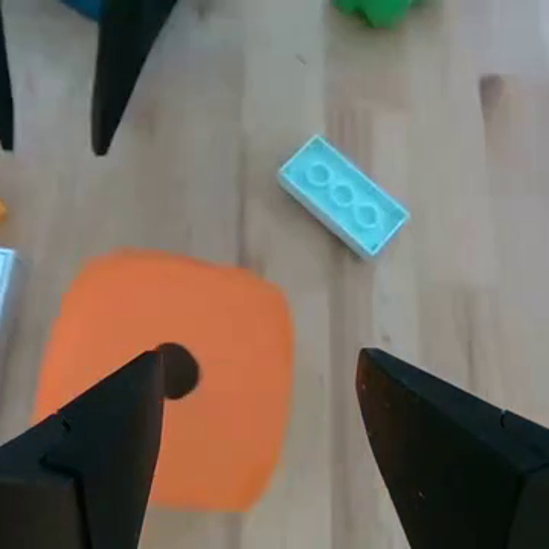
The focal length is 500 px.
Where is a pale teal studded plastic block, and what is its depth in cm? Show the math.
Location: (343, 192)
Edge pixels: (293, 154), (390, 239)
Span in the image = √((390 − 293)² + (239 − 154)²) = 129 px
Physical span ≈ 6.5 cm
Depth = focal length × physical span / span in the image = 500 × 6.5 / 129 = 25.2 cm
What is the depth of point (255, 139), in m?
0.268
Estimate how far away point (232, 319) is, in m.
0.160
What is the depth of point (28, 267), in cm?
24.1
